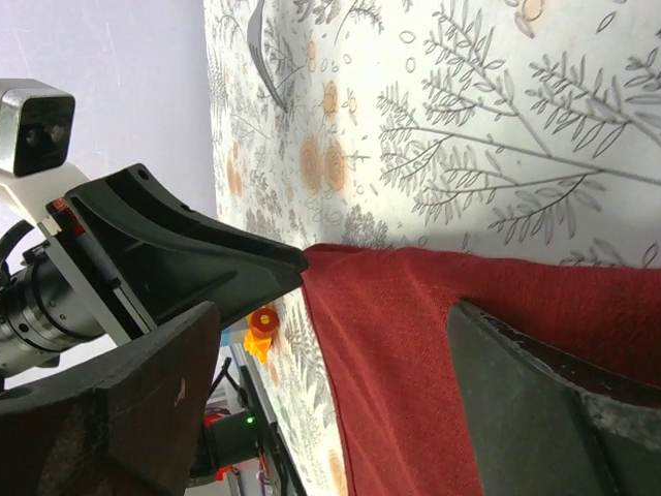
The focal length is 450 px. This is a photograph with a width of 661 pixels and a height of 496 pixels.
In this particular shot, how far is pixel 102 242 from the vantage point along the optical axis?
0.727 ft

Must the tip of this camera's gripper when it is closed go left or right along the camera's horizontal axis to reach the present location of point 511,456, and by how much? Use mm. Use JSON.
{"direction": "right", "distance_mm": 38}

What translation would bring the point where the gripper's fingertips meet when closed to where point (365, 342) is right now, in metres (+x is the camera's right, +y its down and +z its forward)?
(0.017, 0.030, 0.085)

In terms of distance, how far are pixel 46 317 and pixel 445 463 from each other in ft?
0.72

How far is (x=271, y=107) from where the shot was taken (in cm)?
36.3

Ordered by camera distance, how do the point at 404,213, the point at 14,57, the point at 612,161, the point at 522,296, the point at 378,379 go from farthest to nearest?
the point at 14,57
the point at 378,379
the point at 404,213
the point at 522,296
the point at 612,161

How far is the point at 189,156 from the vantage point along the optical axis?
2.236ft

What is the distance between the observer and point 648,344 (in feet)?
0.33

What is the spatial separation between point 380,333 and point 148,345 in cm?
13.9

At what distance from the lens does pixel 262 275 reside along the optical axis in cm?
23.9

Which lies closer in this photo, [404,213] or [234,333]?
[404,213]

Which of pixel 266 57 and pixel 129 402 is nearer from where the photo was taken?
pixel 129 402

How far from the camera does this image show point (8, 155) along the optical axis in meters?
0.22

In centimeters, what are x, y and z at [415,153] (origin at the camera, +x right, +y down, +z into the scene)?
(3.6, -4.0, 18.8)

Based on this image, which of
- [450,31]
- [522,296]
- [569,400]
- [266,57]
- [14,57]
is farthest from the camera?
[14,57]

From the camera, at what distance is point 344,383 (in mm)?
281

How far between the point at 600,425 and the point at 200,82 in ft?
2.19

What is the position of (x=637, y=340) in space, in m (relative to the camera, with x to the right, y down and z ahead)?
(0.073, 0.022, 0.104)

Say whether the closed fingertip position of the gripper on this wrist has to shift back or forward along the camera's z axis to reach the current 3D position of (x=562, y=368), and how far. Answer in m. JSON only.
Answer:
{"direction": "back", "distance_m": 0.064}

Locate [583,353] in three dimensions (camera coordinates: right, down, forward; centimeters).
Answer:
(6.7, 2.8, 11.6)

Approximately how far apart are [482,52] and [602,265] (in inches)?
3.05

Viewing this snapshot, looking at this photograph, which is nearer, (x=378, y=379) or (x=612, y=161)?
(x=612, y=161)

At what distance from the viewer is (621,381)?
78 mm

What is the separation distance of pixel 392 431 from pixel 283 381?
10.16 inches

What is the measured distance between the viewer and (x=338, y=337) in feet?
0.88

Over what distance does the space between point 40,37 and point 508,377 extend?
0.66m

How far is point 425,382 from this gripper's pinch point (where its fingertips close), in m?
0.07
